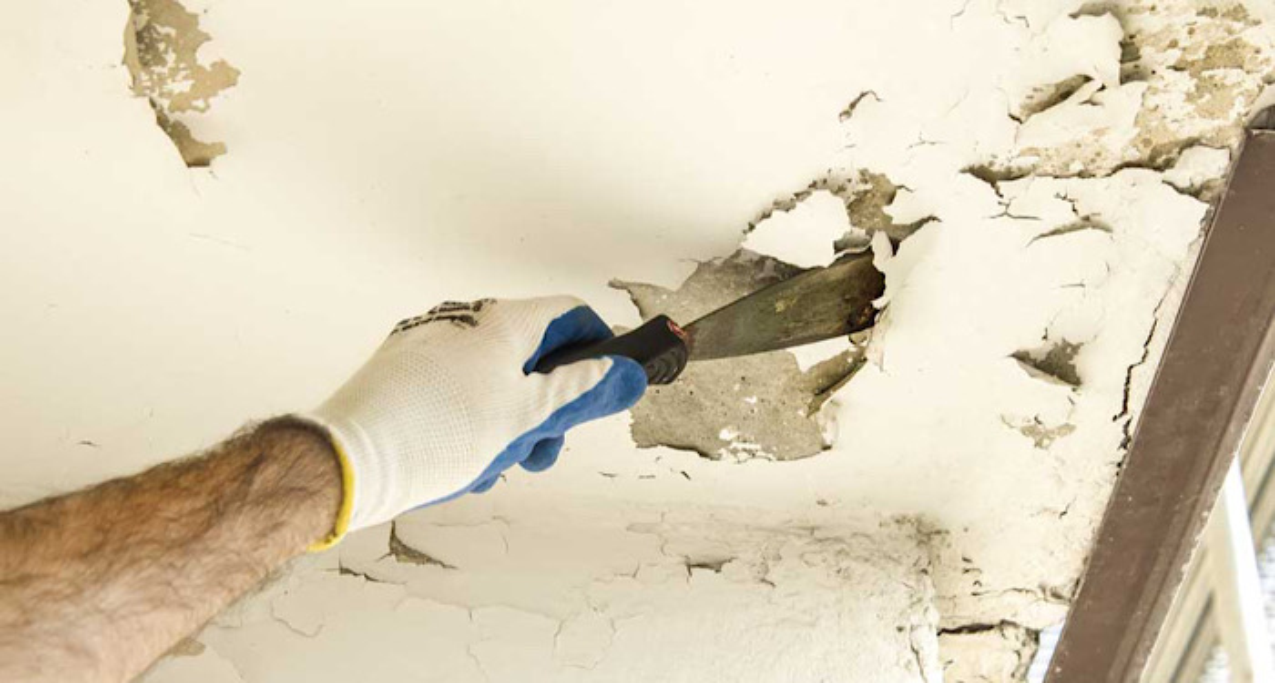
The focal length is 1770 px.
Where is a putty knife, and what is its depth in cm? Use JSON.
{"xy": [751, 323], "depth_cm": 99.9}
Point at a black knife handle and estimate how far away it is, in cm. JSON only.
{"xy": [636, 346], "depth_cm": 95.0}
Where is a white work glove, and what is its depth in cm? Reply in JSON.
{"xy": [465, 403], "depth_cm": 88.3}
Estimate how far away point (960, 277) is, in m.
1.008
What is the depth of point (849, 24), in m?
0.915
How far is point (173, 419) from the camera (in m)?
1.120
